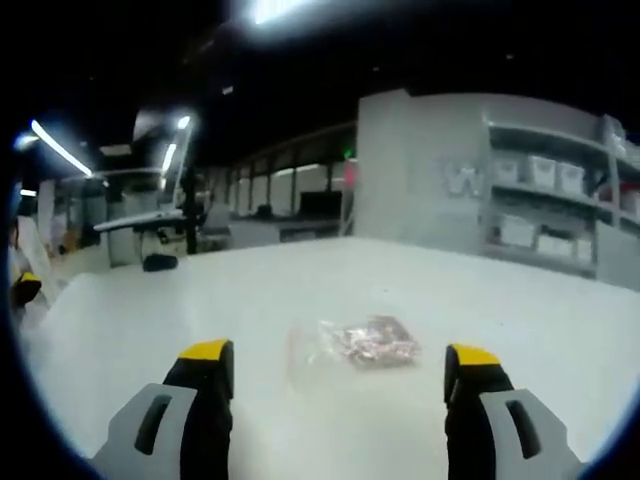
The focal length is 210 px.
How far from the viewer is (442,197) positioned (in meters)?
2.18

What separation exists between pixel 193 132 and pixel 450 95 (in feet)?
9.69

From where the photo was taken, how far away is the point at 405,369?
168mm

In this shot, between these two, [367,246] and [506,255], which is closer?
[367,246]

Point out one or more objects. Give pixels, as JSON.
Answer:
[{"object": "clear resealable bag", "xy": [350, 346]}, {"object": "white table", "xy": [150, 320]}]

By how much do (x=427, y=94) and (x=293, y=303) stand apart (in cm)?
313.1

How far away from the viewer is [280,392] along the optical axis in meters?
0.14

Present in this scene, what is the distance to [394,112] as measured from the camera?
2460 millimetres

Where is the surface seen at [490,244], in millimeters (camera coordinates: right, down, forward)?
(1656, -49, 1802)

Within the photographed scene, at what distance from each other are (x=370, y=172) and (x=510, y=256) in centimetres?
210.6

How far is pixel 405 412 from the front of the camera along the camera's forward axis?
4.62 inches

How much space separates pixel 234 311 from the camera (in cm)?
26.2

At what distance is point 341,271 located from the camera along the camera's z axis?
485 mm

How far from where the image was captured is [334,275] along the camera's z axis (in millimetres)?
450

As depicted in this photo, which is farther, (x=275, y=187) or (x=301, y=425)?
(x=275, y=187)

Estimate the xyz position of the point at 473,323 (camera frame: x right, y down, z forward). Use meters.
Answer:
(0.197, 0.105, 0.239)

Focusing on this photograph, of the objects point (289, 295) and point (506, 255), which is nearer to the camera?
point (289, 295)

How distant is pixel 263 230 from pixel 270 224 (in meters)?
0.13
